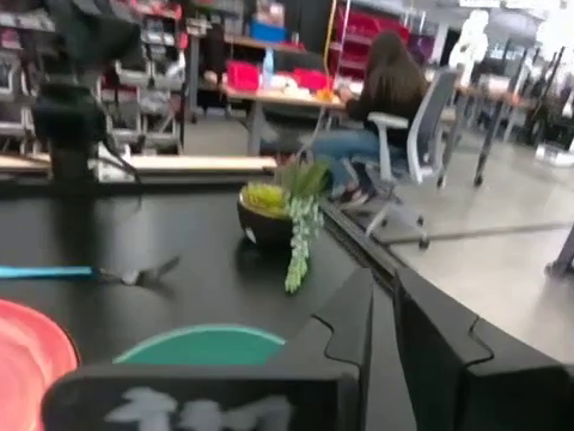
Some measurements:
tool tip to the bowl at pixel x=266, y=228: 409 mm
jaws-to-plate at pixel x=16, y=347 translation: left: 262 mm / down: 141 mm / forward: 143 mm
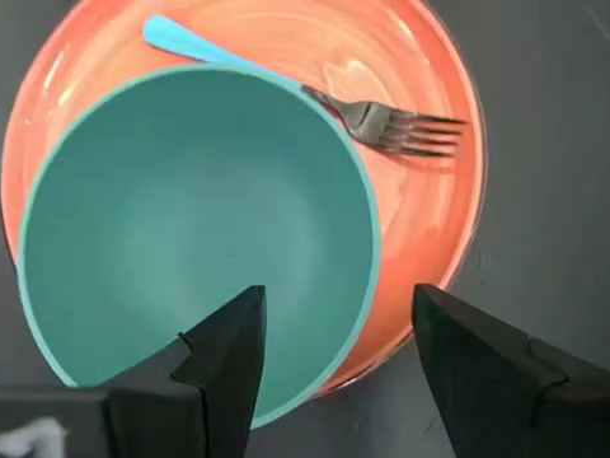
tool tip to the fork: 140 mm
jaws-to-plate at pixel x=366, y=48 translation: right: 26 mm / up: 70 mm / forward: 151 mm
